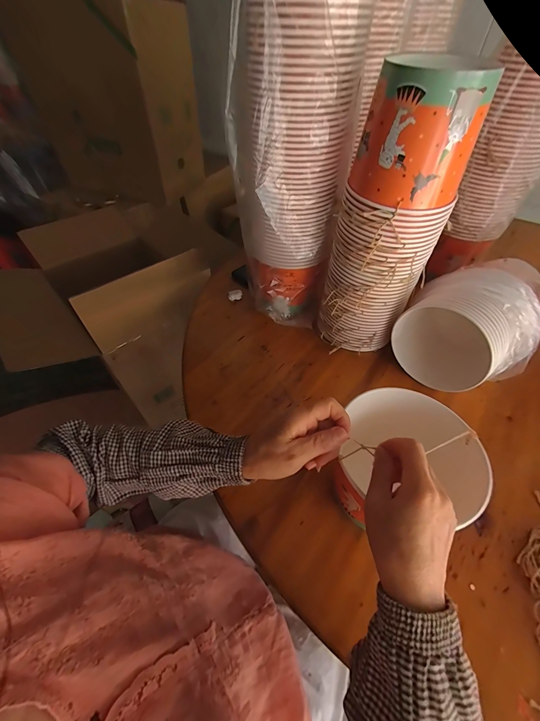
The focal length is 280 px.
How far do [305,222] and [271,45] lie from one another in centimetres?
22.0

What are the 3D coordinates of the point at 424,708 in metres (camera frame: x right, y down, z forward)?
(0.101, 0.227, 0.186)

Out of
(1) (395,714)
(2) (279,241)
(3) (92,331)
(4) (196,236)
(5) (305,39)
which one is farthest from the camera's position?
(4) (196,236)

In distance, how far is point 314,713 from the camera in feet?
1.329

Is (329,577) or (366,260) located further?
(366,260)

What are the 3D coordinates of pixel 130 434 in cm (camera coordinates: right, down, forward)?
(-17.0, 9.0, 34.6)

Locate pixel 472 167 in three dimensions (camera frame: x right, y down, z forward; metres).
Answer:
(0.406, -0.387, 0.570)

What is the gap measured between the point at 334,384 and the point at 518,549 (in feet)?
1.106

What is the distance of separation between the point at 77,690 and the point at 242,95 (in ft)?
2.073

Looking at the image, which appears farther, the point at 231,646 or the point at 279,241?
the point at 279,241

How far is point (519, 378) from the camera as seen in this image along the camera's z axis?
55.6 cm

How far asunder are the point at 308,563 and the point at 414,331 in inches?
16.96

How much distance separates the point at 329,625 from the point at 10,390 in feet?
5.664

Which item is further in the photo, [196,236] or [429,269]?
[196,236]

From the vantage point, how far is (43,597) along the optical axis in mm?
217

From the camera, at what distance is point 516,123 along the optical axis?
1.631 feet

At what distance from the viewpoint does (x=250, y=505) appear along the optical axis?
1.313 feet

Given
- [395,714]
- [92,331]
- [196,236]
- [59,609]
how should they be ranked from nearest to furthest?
[395,714], [59,609], [92,331], [196,236]

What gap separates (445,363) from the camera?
0.523 m

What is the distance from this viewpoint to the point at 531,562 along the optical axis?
1.167 ft

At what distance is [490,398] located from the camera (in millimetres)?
526

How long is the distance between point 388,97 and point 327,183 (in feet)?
0.474

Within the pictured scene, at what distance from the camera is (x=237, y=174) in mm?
462
